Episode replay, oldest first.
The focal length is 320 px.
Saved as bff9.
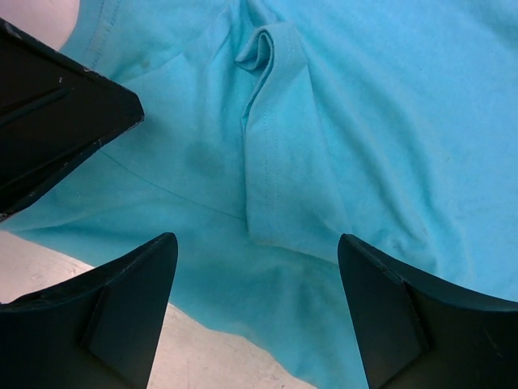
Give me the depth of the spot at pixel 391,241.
I'd estimate 20.6 cm.
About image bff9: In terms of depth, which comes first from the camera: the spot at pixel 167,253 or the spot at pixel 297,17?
The spot at pixel 167,253 is closer to the camera.
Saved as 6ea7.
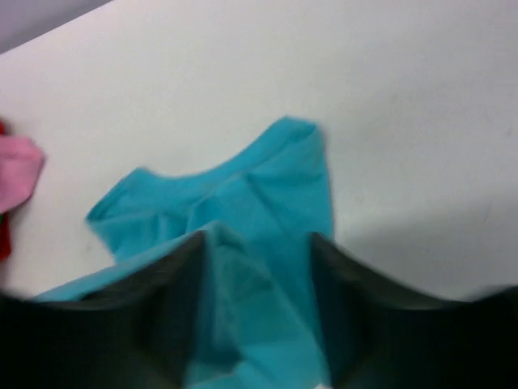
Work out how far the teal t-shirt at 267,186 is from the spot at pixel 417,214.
That's roughly 11.9 cm.
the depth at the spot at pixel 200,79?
That's 32.2 cm.
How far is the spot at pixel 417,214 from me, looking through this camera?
That's 24.3 cm.
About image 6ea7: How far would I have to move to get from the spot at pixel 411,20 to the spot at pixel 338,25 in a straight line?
My estimate is 6.0 cm.
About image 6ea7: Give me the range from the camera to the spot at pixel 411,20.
26.1 cm.
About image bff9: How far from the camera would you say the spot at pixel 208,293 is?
Its depth is about 19.6 cm.
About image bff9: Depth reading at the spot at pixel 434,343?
Roughly 6.4 cm.
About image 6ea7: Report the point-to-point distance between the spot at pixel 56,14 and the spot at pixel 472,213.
It's about 51.3 cm.
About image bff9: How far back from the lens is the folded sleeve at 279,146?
Roughly 19.0 cm.
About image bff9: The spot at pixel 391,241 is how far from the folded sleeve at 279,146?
Around 9.6 cm.
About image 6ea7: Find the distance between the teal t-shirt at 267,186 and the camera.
27.1 cm.
